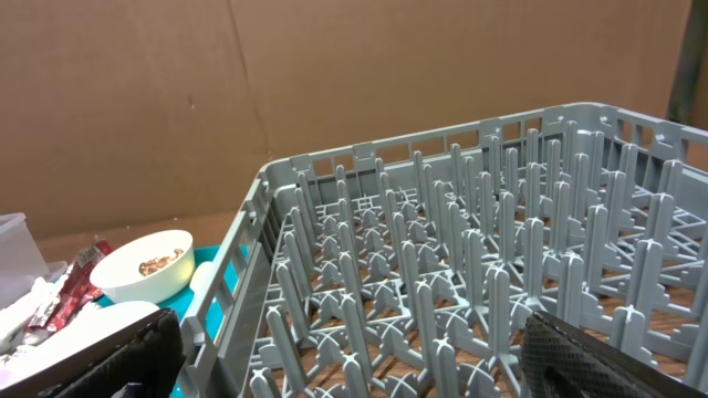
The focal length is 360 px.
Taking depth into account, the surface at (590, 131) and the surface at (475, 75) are 18.1 centimeters apart.
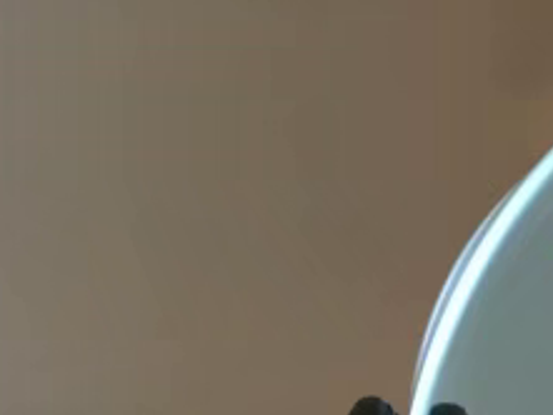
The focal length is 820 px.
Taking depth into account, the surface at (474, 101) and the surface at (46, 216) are 15.0 centimeters apart.
